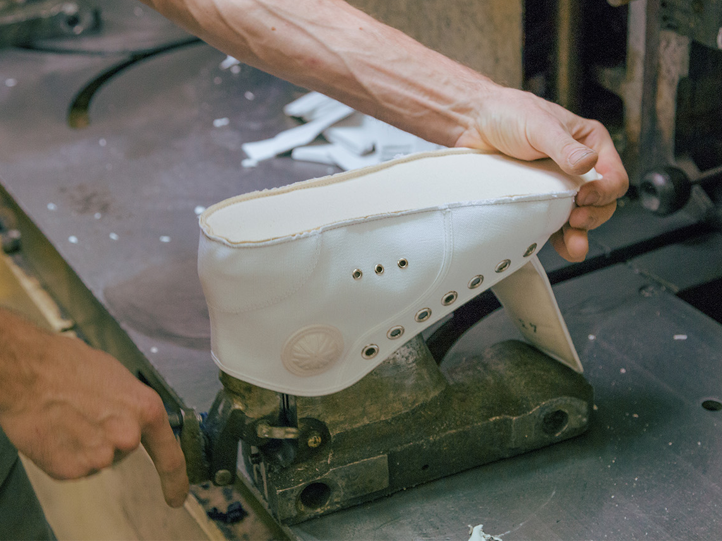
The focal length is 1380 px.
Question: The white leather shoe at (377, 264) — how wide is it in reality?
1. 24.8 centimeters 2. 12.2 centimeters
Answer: 2. 12.2 centimeters

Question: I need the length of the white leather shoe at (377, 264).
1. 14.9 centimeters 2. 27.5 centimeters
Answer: 2. 27.5 centimeters

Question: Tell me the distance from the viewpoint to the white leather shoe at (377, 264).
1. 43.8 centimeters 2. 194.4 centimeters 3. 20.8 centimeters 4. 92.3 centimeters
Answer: 4. 92.3 centimeters

